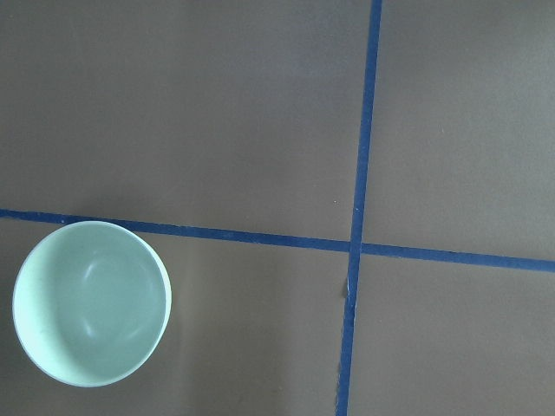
(1) What's the distance from my viewpoint to point column 499, row 70, in cm? Tell me briefly.
Solution: About 37.8 centimeters from the camera.
(2) What's the distance from my viewpoint to point column 365, row 104, in cm? Tell me briefly.
Solution: About 38.5 centimeters from the camera.
(3) What's the distance from my viewpoint to point column 270, row 127, in cm? Tell me briefly.
Solution: About 39.1 centimeters from the camera.
(4) What's the distance from my viewpoint to point column 220, row 29, in cm? Tell me briefly.
Solution: About 40.2 centimeters from the camera.
(5) What's the distance from my viewpoint to point column 412, row 360, in cm? Tell me briefly.
Solution: About 36.4 centimeters from the camera.
(6) What's the distance from my viewpoint to point column 273, row 385, in cm? Tell me briefly.
Solution: About 37.2 centimeters from the camera.
(7) Let me know whether point column 146, row 323 is farther from the camera than 19 centimeters. (yes/no)
Solution: Yes
